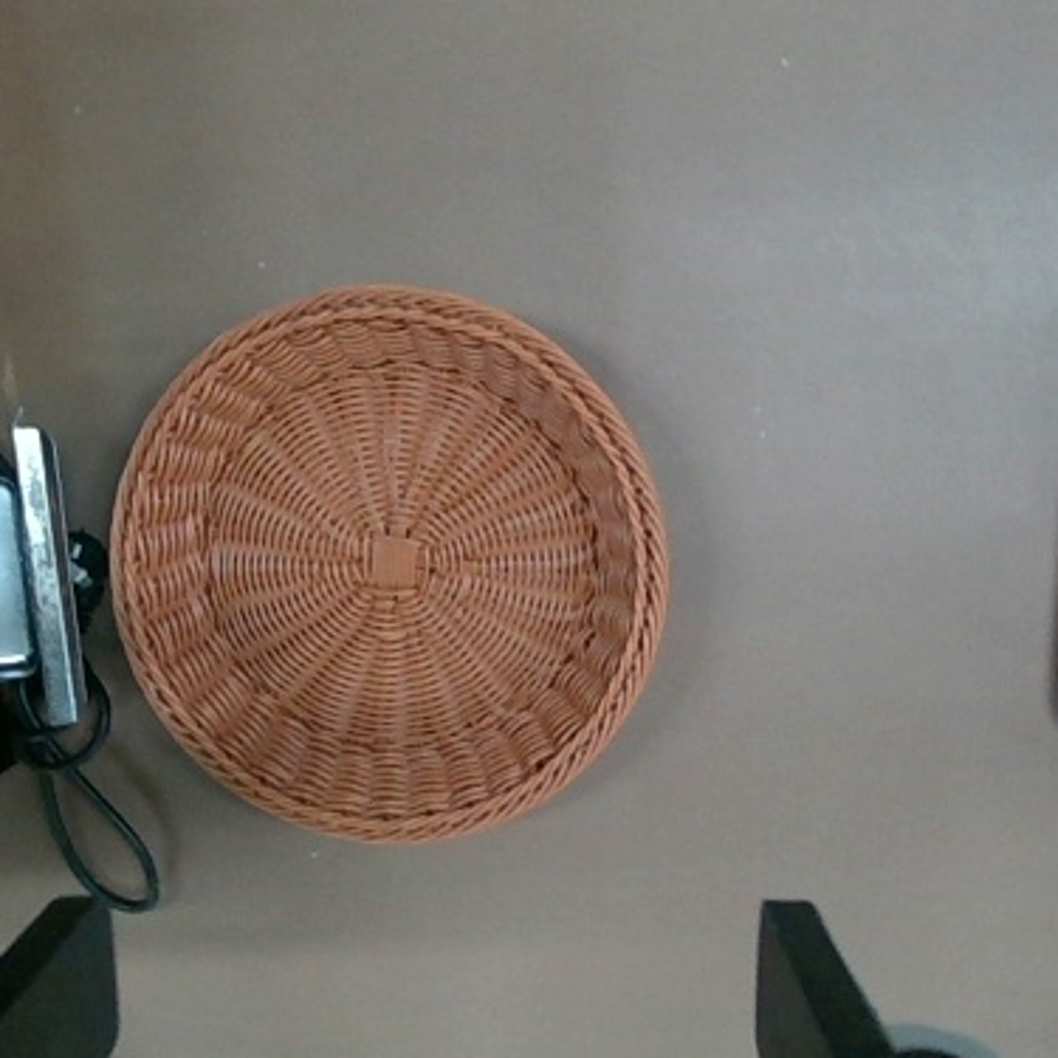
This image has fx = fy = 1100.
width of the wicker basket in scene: 285 millimeters
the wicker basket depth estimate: 611 millimeters
